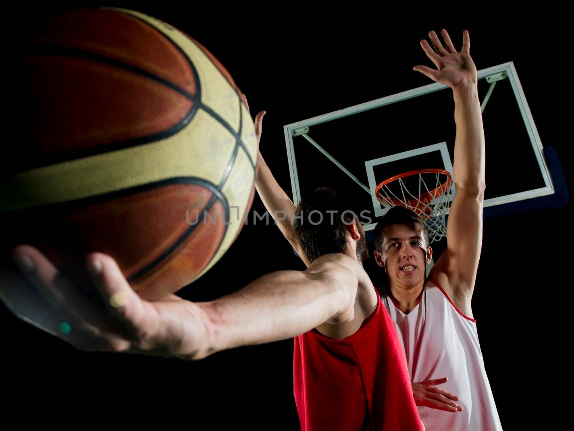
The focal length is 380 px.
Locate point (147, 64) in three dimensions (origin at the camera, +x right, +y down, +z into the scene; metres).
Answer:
(-0.23, -0.25, 0.62)

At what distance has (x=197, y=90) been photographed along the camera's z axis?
0.65 meters

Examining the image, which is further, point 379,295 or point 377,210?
point 377,210

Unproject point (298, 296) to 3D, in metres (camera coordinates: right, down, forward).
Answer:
(0.02, 0.15, 0.68)

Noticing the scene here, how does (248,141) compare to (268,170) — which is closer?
(248,141)

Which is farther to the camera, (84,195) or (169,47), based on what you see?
(169,47)

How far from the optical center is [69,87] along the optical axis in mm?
548

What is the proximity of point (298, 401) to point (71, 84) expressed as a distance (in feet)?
4.62

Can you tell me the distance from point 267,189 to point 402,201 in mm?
1247

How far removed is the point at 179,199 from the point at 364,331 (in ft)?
2.55

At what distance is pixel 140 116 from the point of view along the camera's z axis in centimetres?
57

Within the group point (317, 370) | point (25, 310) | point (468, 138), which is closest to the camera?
point (25, 310)

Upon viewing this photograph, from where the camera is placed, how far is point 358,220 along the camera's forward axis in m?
1.38

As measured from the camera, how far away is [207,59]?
0.72 m

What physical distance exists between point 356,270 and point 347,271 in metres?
0.12

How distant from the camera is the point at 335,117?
3.04m

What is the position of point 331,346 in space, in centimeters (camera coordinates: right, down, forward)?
(14, 41, 117)

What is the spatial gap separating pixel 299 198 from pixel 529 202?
4.85 ft

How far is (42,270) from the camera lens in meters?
0.46

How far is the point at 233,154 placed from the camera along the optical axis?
68cm

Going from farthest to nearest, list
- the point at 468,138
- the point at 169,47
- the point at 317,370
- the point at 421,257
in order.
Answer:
the point at 421,257 → the point at 468,138 → the point at 317,370 → the point at 169,47

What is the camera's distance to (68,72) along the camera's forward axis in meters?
0.56

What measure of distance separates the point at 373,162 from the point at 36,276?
291cm
